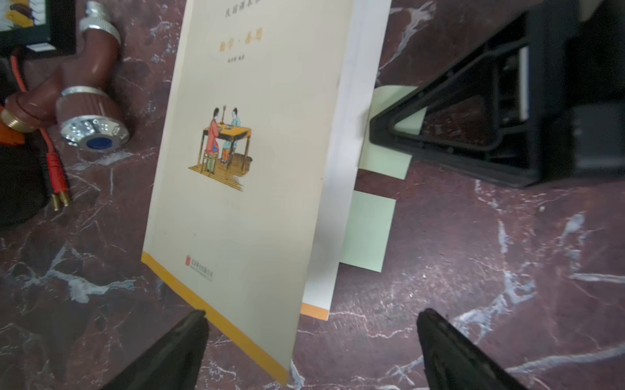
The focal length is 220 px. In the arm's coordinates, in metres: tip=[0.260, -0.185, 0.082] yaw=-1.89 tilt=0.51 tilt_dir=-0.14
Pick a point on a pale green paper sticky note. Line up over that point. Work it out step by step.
Pale green paper sticky note: pixel (372, 209)
Where the gripper would land: (321, 268)
Error right in the image ≈ 0.038 m
Error up in the image ≈ 0.042 m
Image right, in the arm's axes = (cos(yaw), sin(yaw)) = (cos(-1.89), sin(-1.89)) = (-0.314, -0.949)
Image up, in the arm's axes = (-sin(yaw), cos(yaw)) = (0.949, -0.314)
Move = error right × image right + error up × image up = 0.038 × (-0.314, -0.949) + 0.042 × (0.949, -0.314) = (0.028, -0.049) m
Target = tip + move = (0.260, -0.185) + (0.028, -0.049) = (0.288, -0.234) m
Length of the move = √(0.028² + (-0.049)²) = 0.056 m
Lined up already (within 0.02 m)? 0.056 ≥ 0.02, so no
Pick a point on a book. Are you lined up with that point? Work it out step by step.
Book: pixel (255, 122)
Where the gripper would land: (321, 268)
Error right in the image ≈ -0.038 m
Error up in the image ≈ 0.093 m
Image right, in the arm's axes = (cos(yaw), sin(yaw)) = (cos(-1.89), sin(-1.89)) = (-0.314, -0.949)
Image up, in the arm's axes = (-sin(yaw), cos(yaw)) = (0.949, -0.314)
Move = error right × image right + error up × image up = -0.038 × (-0.314, -0.949) + 0.093 × (0.949, -0.314) = (0.100, 0.007) m
Target = tip + move = (0.260, -0.185) + (0.100, 0.007) = (0.360, -0.178) m
Length of the move = √(0.100² + 0.007²) = 0.100 m
Lined up (within 0.02 m)? 0.100 ≥ 0.02, so no
